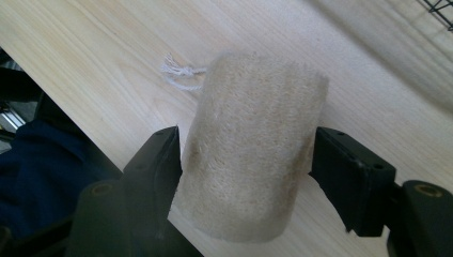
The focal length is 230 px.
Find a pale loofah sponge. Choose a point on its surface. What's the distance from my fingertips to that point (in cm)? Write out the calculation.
Where the fingertips would meet: at (244, 141), depth ≈ 11.2 cm
Pale loofah sponge: at (249, 144), depth ≈ 9.5 cm
Ahead = object depth - fingertip depth = 9.5 - 11.2 = -1.7 cm
Right of the fingertips ≈ 0.1 cm
Down from the fingertips ≈ 0.0 cm
Distance = sqrt(ahead^2 + right^2 + down^2) = sqrt((-1.7)^2 + 0.1^2 + 0.0^2) = 1.7 cm
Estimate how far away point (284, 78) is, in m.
0.090
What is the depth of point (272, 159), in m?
0.092
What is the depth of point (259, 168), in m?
0.090
